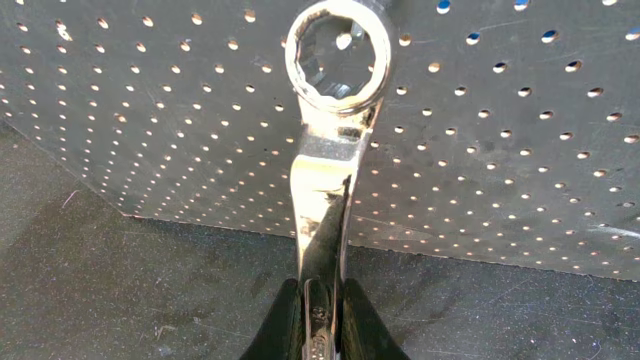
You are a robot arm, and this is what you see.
Q: What's the depth of pixel (117, 192) in this frame?
A: Approx. 0.322 m
Q: Taking depth into account, what's the distance between pixel (56, 316) and the pegboard at pixel (500, 130)?
A: Approx. 0.417 m
Q: How far is the wrench at pixel (322, 190) from me, looking through this camera?
A: Approx. 0.081 m
